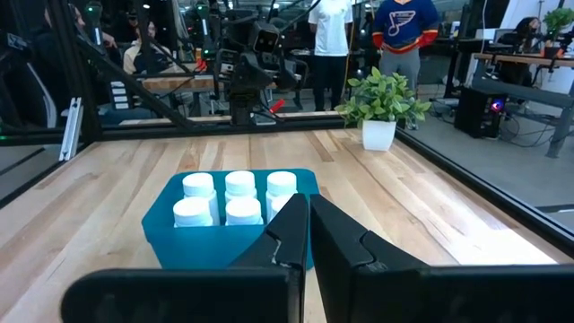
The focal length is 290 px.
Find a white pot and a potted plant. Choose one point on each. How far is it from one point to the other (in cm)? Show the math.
White pot: at (378, 130), depth ≈ 60.2 cm
Potted plant: at (383, 103), depth ≈ 57.7 cm
Offset in the image plane ≈ 5.1 cm
Depth offset = 60.2 - 57.7 = 2.5 cm
Total distance = √(offset in the image plane² + depth offset²) = √(5.1² + 2.5²) = 5.7 cm
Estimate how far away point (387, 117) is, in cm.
58.7
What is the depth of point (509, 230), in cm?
37.3
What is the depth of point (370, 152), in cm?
62.3
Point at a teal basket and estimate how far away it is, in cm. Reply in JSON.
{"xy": [202, 247], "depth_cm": 28.4}
